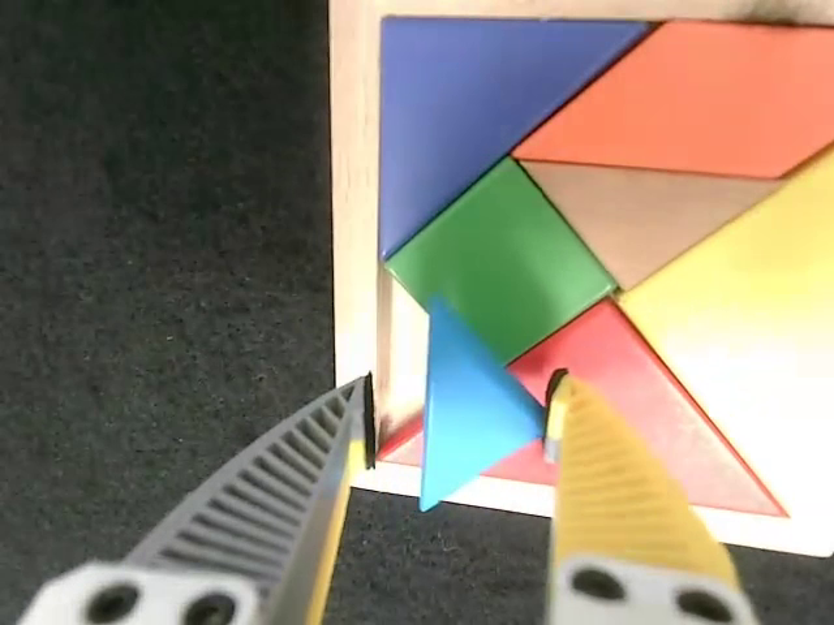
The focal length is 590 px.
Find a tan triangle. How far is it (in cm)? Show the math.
Location: (650, 222)
Edges: (645, 279), (652, 171)
Apparent size = √((652 - 645)² + (279 - 171)²) = 108 px
Real size ≈ 2.3 cm
Depth = focal length × real size / apparent size = 590 × 2.3 / 108 = 12.6 cm
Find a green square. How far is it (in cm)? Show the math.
Location: (503, 266)
Edges: (447, 209), (550, 334)
Apparent size = √((550 - 447)² + (334 - 209)²) = 162 px
Real size ≈ 3.7 cm
Depth = focal length × real size / apparent size = 590 × 3.7 / 162 = 13.5 cm
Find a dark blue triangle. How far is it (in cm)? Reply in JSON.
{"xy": [484, 119], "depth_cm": 11.8}
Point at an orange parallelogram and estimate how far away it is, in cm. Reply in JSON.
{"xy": [704, 99], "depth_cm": 11.2}
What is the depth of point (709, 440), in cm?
13.9
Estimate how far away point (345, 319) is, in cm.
14.3
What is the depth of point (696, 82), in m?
0.11
